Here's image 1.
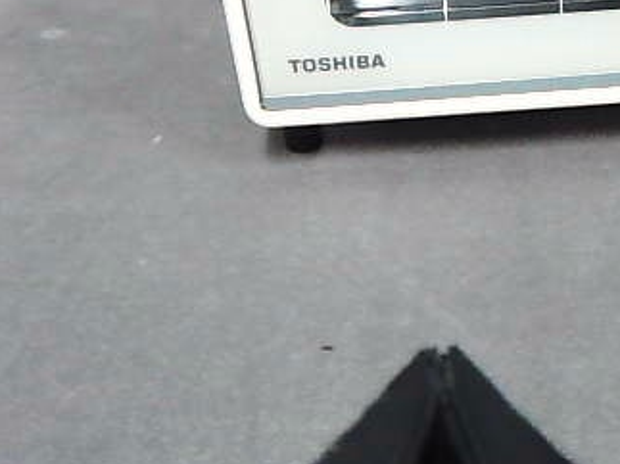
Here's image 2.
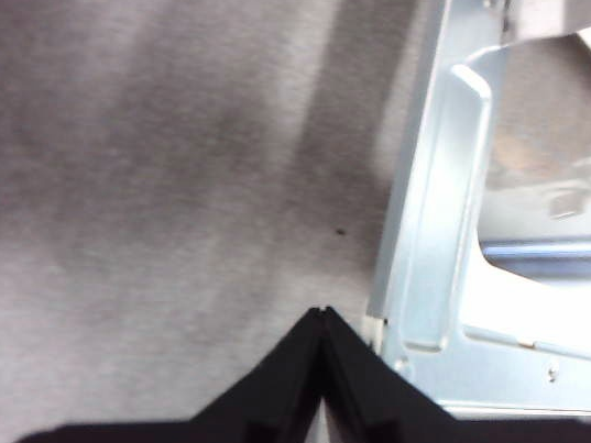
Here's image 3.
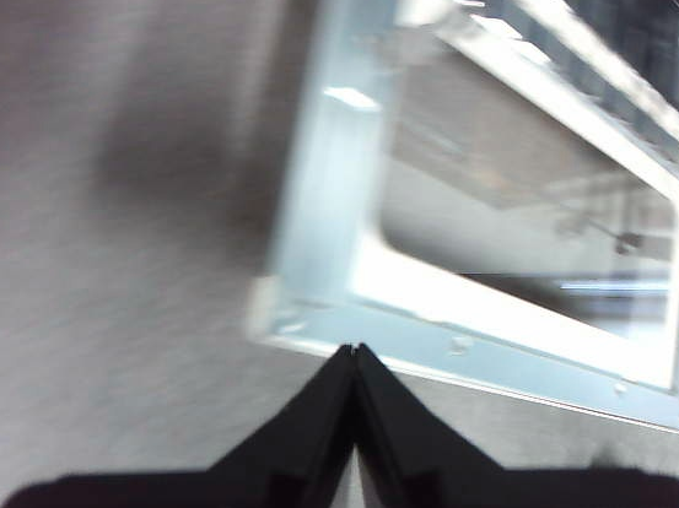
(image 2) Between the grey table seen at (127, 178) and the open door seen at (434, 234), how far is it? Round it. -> Estimated: 8 cm.
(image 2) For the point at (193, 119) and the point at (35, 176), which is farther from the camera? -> The point at (193, 119), I'd say.
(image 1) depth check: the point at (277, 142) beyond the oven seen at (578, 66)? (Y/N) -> Y
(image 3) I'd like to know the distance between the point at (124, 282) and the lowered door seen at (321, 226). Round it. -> Best guess: 7 cm.
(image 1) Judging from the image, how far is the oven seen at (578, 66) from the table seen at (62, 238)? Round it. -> Approximately 23 cm.
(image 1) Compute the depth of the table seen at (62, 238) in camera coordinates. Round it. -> About 39 cm.
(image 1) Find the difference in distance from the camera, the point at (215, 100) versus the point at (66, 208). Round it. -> Looks like 7 cm.
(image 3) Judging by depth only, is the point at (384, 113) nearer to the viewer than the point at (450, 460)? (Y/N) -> N
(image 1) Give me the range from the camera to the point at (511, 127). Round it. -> Approximately 41 cm.
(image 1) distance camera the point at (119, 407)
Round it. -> I'd say 30 cm.
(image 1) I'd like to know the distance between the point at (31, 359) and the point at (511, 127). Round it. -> Best guess: 23 cm.
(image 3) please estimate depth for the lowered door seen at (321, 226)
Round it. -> That's 18 cm.
